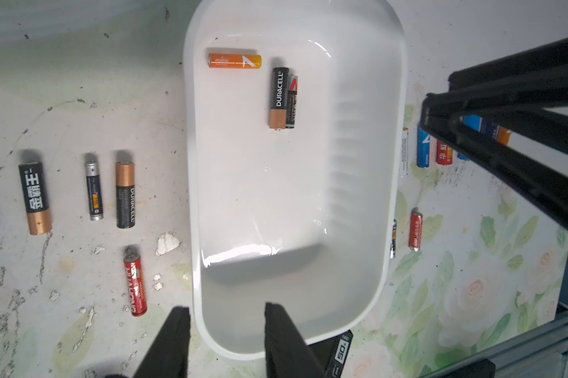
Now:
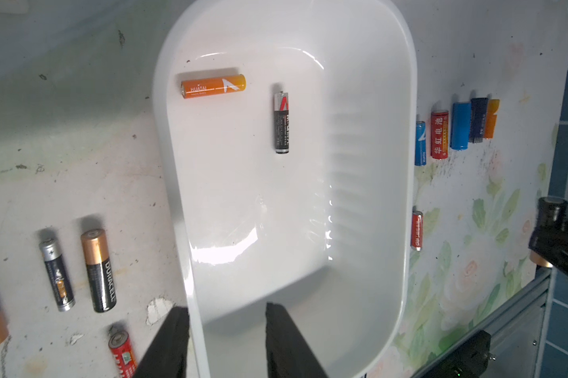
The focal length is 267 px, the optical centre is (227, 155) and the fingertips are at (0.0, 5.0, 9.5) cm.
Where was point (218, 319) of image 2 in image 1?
[216, 266]
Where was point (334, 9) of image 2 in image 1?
[339, 4]
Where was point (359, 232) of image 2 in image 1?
[350, 214]
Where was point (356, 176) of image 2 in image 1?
[352, 161]
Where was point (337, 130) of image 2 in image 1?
[340, 118]
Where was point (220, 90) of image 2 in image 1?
[239, 65]
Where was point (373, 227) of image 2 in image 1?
[362, 210]
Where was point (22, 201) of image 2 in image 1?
[77, 127]
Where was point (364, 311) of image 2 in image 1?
[349, 282]
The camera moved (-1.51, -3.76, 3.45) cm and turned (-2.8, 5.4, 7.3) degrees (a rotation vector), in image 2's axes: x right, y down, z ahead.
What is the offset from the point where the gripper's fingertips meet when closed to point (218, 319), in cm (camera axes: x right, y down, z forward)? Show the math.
Match in image 1: (216, 266)
Lens distortion: small
Corrected for the turn = (216, 266) rotated by (2.8, -5.4, -7.3) degrees = (204, 254)
Shift in y = 254 − 319 = -65 px
Pixels from centre = 254 − 155 = 99 px
Depth = (focal length × move down − pixels from centre × move ahead) ÷ shift = (267 × (-3.76) − 99 × 3.45) ÷ (-65) = (-1003.92 − 341.55) ÷ (-65) = -1345.47 ÷ (-65) = 20.7 cm
Right of the camera ≈ -0.7 cm
Down from the camera ≈ 11.9 cm
Offset = (right, down, depth) − fingertips = (-0.7, 11.9, 20.7) − (0.0, 5.0, 9.5) = (-0.7, 6.9, 11.2) cm
Would closing now pinch that exact spot? no
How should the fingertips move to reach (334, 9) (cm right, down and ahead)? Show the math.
Match in image 1: (339, 4)
Lens distortion: small
Corrected for the turn = (339, 4) rotated by (2.8, -5.4, -7.3) degrees = (293, -20)
Shift in x = 293 − 334 = -41 px
Pixels from centre = 293 − 227 = 66 px
Depth = (focal length × move right − pixels from centre × move ahead) ÷ shift = (267 × (-1.51) − 66 × 3.45) ÷ (-41) = (-403.17 − 227.7) ÷ (-41) = -630.87 ÷ (-41) = 15.4 cm
Right of the camera ≈ 6.2 cm
Down from the camera ≈ -8.0 cm
Offset = (right, down, depth) − fingertips = (6.2, -8.0, 15.4) − (0.0, 5.0, 9.5) = (6.2, -13.0, 5.9) cm
Would closing now pinch that exact spot? no
